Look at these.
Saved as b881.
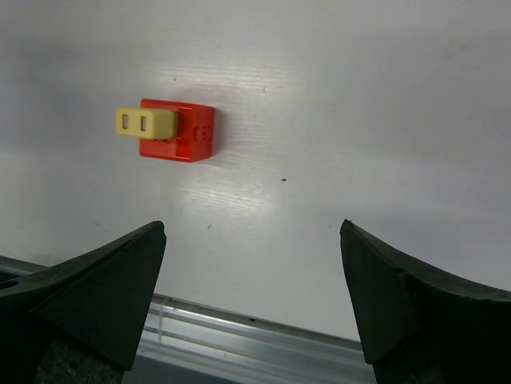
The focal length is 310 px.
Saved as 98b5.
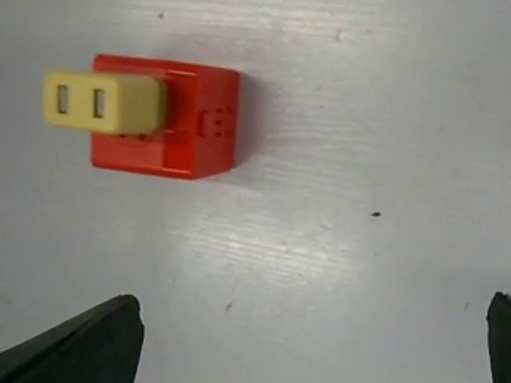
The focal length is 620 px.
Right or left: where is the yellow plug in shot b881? left
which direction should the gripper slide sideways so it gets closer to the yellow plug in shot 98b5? left
